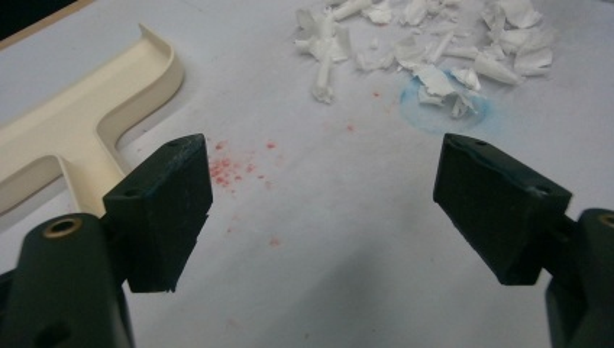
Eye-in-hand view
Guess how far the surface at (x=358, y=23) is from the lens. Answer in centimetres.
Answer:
22.9
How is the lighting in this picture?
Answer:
Rather dim and uneven
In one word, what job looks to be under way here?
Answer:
Cleaning
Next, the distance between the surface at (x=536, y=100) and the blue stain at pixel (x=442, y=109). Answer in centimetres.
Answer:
4.7
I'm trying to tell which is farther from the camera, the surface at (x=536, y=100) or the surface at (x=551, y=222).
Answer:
surface at (x=536, y=100)
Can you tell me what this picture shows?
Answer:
Two dark gripper fingers are over a whitish surface with red specks and a blue stain, with crumpled white paper pieces at the top and a cream-coloured plastic tool on the left.
